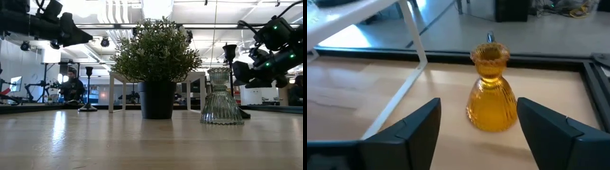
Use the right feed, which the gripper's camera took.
Distance the end effector must still advance to draw even with the amber candle stick holder at (491, 89)?
A) 59.7 cm B) 29.4 cm C) 14.5 cm D) 7.1 cm
D) 7.1 cm
From the jaws, how far left or right is the amber candle stick holder at (491, 89)? Use centimeters.
right: 1.4 cm
